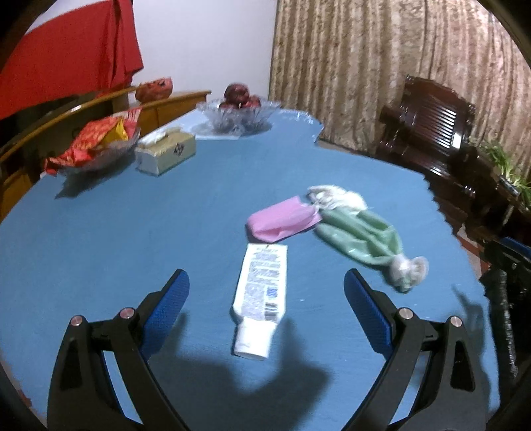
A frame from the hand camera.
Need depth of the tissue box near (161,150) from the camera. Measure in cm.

I'd estimate 34.8 cm.

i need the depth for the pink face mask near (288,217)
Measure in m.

I'd estimate 0.243 m.

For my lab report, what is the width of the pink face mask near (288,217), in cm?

I'd say 4.2 cm.

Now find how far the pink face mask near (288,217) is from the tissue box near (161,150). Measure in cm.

approx 28.8 cm

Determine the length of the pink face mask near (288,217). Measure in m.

Best guess, 0.081 m.

